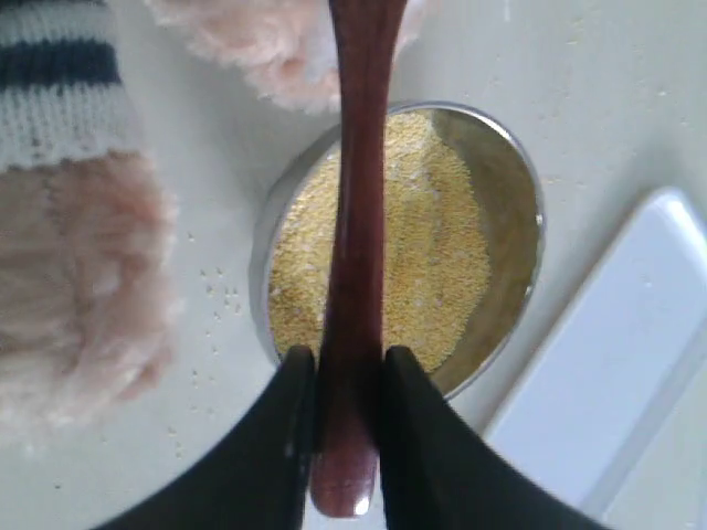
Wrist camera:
If a depth image from this camera shows near things brighter, would the yellow millet at (438, 269) appear brighter than the wooden spoon at (367, 24)?
[a] no [b] yes
=> a
A shout from the camera bounces off each object. Which of the wooden spoon at (367, 24) or the yellow millet at (438, 269) sends its echo back quicker?
[a] the yellow millet [b] the wooden spoon
=> b
Suppose the picture is drawn on a screen starting at its bottom row. Which shows up first, the yellow millet at (438, 269) or the wooden spoon at (367, 24)?
[a] the yellow millet [b] the wooden spoon
=> a
In pixel coordinates with the origin at the top-left and y increasing downward, which has the smaller y value: the wooden spoon at (367, 24) or the yellow millet at (438, 269)?
[a] the yellow millet [b] the wooden spoon
=> b
